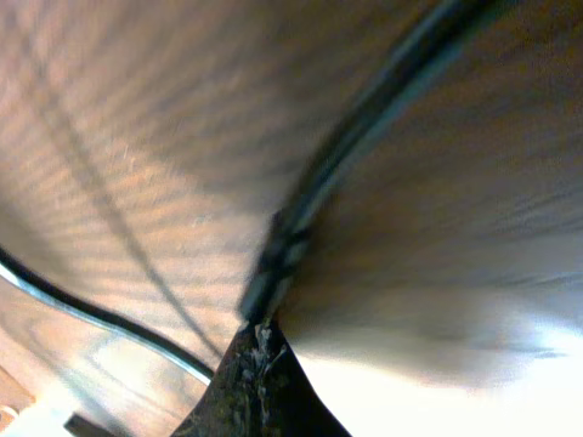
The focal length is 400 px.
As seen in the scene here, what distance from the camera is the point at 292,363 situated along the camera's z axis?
0.078 metres

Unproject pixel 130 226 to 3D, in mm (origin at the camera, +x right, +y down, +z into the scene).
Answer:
(-40, 2, 94)

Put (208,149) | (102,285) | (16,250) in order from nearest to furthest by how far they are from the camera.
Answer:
(208,149) → (102,285) → (16,250)

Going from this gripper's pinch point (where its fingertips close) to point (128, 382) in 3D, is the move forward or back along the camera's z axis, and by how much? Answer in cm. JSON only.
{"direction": "forward", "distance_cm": 12.1}

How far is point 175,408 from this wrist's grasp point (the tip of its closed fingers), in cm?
12.4

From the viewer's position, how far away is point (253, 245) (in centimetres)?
7.4

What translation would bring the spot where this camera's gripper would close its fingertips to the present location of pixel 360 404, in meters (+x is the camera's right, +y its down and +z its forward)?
(0.024, 0.009, -0.002)

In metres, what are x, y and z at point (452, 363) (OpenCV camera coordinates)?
(0.027, 0.024, 0.068)

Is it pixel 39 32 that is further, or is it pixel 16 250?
pixel 16 250

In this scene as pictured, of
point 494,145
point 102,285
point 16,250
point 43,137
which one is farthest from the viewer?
point 16,250

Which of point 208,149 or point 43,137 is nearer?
point 208,149

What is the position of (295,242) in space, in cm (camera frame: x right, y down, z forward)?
(0.1, 0.4, 6.7)

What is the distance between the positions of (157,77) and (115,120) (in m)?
0.017

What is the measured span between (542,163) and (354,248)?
27 mm

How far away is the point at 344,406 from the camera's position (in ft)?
0.320

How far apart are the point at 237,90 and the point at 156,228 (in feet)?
0.150

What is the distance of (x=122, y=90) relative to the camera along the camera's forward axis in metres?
0.064

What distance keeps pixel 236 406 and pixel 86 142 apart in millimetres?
61

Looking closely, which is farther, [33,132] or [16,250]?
[16,250]

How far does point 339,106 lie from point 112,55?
38mm

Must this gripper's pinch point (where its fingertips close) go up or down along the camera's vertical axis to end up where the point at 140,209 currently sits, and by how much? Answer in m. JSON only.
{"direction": "up", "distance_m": 0.037}

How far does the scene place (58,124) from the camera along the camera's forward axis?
82mm

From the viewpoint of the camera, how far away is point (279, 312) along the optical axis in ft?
0.277

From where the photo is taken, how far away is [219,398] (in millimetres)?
65

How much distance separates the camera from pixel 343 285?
6.8cm

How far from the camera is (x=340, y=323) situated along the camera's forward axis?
7.6cm

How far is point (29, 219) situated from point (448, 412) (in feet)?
0.454
